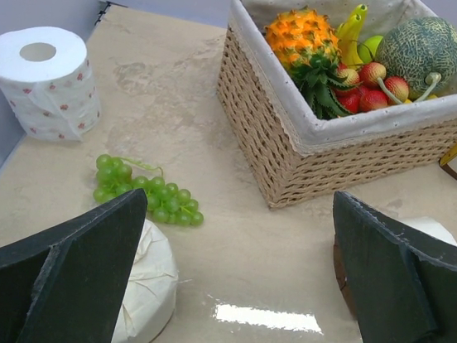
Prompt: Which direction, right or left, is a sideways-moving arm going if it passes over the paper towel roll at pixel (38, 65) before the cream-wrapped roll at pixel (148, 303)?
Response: right

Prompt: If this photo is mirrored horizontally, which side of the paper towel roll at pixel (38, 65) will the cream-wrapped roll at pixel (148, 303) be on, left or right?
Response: left

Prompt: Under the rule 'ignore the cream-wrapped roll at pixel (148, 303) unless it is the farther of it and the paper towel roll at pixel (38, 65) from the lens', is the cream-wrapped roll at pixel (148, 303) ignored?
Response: yes

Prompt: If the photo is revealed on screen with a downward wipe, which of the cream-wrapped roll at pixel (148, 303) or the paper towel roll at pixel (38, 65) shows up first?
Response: the paper towel roll

